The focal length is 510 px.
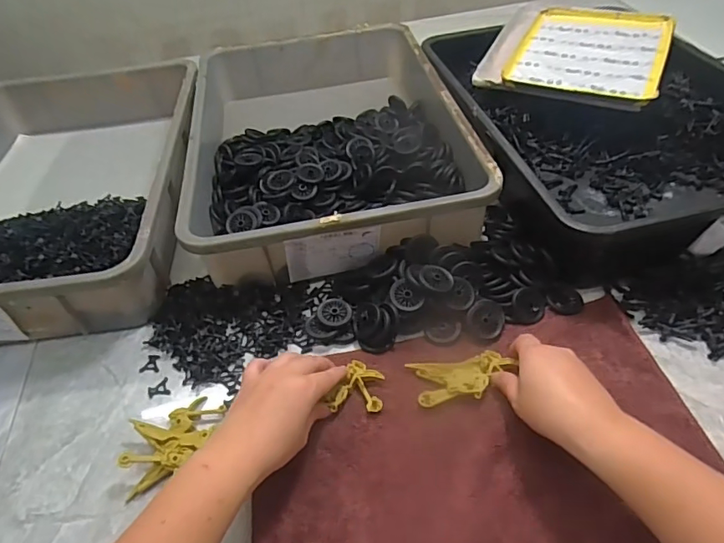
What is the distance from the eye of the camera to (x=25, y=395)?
52.7cm

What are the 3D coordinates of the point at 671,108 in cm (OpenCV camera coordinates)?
(43.0, -22.7, 70.1)

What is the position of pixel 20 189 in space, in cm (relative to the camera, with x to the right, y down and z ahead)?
(-53.7, -12.9, 79.5)

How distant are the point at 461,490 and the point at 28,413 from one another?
1.419 feet

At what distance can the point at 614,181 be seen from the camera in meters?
0.680

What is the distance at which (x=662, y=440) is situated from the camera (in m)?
0.340

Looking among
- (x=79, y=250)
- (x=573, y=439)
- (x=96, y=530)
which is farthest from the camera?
(x=79, y=250)

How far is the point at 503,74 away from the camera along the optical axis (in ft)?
2.391

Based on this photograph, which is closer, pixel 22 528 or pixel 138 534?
pixel 138 534

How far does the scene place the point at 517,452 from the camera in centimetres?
42.5

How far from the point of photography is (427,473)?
0.429 metres

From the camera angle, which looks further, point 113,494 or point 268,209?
point 268,209

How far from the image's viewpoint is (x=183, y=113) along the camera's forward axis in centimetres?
72.8

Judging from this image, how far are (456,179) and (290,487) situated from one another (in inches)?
16.44

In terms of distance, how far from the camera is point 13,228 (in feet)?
2.239

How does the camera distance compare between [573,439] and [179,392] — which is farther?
[179,392]

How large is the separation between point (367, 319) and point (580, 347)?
0.216 m

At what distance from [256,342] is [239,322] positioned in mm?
41

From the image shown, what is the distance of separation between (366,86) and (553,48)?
318mm

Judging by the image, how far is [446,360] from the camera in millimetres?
499

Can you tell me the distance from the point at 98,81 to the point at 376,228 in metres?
0.624

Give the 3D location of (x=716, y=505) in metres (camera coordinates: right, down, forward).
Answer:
(0.212, 0.140, 0.303)

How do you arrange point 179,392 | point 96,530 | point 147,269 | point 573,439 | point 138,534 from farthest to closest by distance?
point 147,269 → point 179,392 → point 96,530 → point 573,439 → point 138,534
